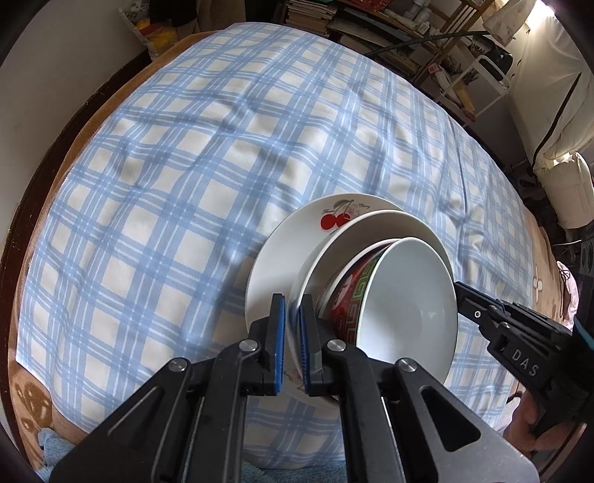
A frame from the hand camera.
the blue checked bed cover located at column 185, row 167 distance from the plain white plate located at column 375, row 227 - 7.0 inches
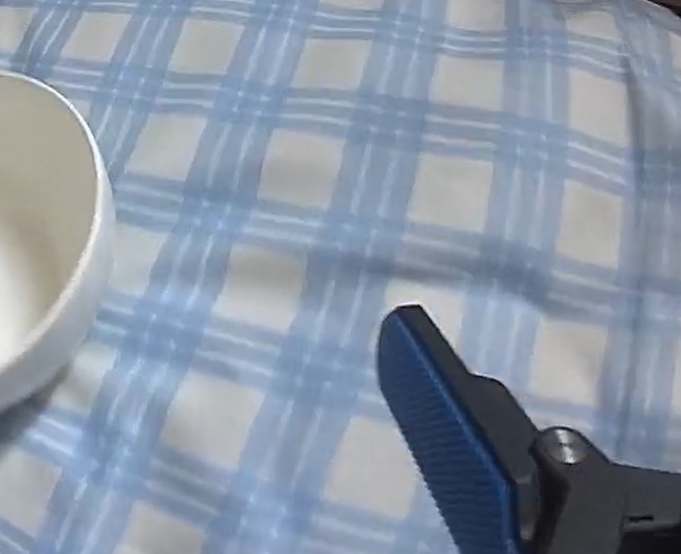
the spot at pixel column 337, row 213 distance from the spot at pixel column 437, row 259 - 1.6 inches
